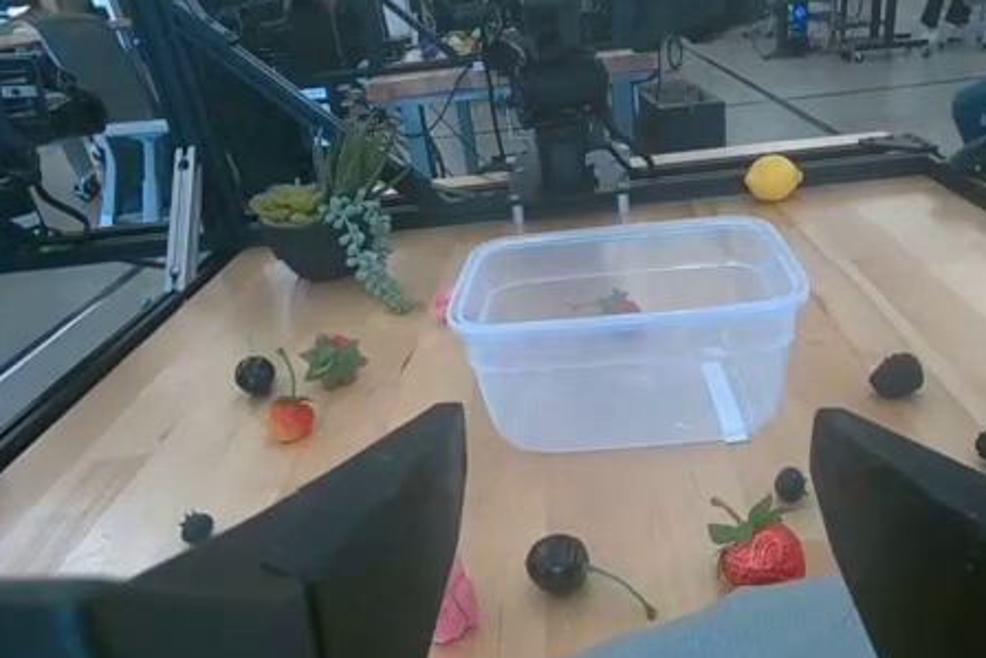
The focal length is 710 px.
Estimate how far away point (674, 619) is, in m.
0.27
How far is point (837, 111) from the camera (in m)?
3.15
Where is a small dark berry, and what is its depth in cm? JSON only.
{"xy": [789, 485], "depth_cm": 32.0}
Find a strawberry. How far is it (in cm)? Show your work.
Position in the image: (760, 557)
Edges: (716, 543), (798, 537)
Span in the image = √((798 − 716)² + (543 − 537)²) = 82 px
Actual span ≈ 3.2 cm
Depth = focal length × actual span / span in the image = 710 × 3.2 / 82 = 27.7 cm
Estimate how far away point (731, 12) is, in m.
0.50
